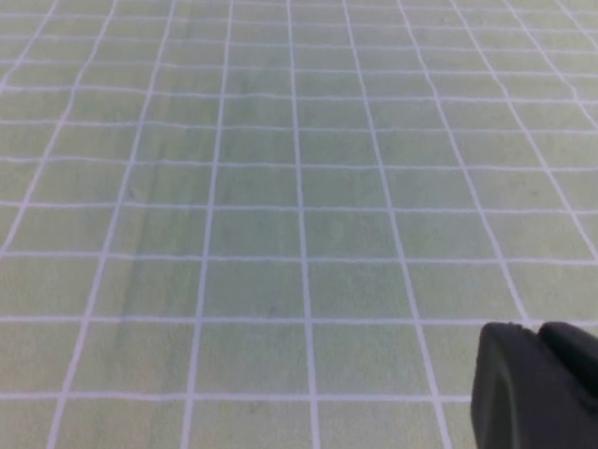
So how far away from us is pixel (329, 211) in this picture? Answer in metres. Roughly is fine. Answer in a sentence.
The estimated depth of pixel (329, 211) from the camera is 0.34 metres.

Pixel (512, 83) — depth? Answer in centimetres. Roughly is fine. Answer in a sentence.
In this image, the depth of pixel (512, 83) is roughly 46 centimetres.

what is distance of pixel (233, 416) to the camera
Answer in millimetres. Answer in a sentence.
Pixel (233, 416) sits 246 millimetres from the camera.

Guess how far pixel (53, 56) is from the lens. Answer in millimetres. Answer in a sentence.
From where the picture was taken, pixel (53, 56) is about 464 millimetres away.

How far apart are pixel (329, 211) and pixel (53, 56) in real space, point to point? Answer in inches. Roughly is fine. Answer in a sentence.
Measured point to point, pixel (329, 211) and pixel (53, 56) are 10 inches apart.

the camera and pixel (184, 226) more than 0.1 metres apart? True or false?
true

